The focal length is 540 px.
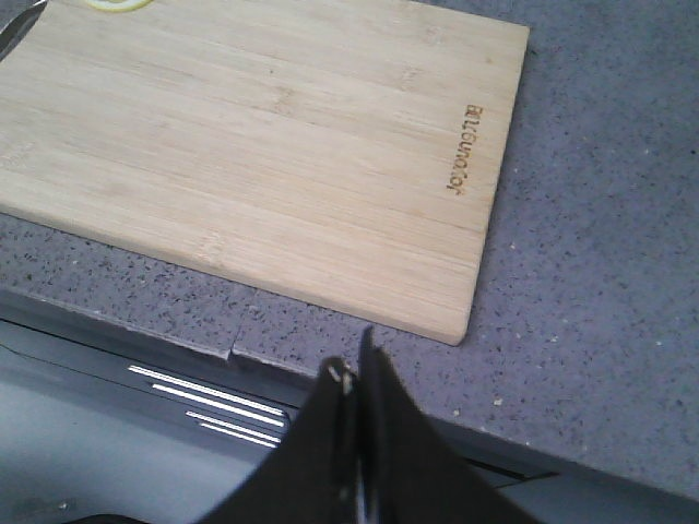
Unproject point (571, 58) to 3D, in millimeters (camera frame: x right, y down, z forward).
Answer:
(165, -139, 396)

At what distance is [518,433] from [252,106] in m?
0.244

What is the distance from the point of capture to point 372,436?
0.276ft

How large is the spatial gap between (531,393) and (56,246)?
10.83 inches

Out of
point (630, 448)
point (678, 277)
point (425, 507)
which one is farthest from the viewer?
point (678, 277)

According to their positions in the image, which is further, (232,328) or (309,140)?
(309,140)

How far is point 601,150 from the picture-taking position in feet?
1.172

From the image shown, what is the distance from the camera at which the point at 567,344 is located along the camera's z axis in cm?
29.5

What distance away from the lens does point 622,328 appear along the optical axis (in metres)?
0.300

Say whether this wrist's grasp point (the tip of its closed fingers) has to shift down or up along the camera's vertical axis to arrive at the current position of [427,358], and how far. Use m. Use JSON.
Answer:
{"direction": "down", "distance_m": 0.027}

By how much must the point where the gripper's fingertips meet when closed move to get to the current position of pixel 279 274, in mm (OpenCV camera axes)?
(-39, -18, 174)

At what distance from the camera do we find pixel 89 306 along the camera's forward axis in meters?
0.295

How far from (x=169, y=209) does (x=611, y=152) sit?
28.2 cm

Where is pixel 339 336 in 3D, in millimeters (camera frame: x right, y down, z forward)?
(-4, 48, 292)

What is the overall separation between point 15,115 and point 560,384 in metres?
0.354

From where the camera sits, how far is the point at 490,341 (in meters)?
0.294

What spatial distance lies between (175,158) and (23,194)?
86 millimetres

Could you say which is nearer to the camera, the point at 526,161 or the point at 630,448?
the point at 630,448

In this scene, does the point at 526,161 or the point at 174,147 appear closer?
the point at 174,147

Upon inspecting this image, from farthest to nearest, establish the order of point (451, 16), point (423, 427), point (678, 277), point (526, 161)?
point (451, 16) > point (526, 161) > point (678, 277) > point (423, 427)

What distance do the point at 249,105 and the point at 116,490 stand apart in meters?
0.967

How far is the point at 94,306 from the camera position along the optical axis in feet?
0.967

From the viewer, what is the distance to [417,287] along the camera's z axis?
0.948 feet

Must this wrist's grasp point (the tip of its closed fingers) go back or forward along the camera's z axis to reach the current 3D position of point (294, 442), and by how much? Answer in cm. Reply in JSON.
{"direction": "back", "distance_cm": 3.7}

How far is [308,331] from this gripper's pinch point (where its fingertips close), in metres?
0.179

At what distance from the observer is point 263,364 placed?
286 millimetres

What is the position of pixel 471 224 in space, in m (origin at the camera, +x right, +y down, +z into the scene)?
(0.071, -0.014, 0.307)
